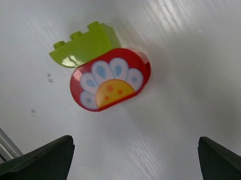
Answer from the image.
Tell me the distance from the camera to the lime green brick seen at [84, 44].
~16.0 centimetres

Looking at the image, is the red rounded brick seen at [111, 79] situated on the gripper's left or right?
left

Give the horizontal offset in the image from the fingertips to the lime green brick seen at [84, 44].
3.8 centimetres to the left

Say the depth of the red rounded brick seen at [111, 79].
~16.5 centimetres

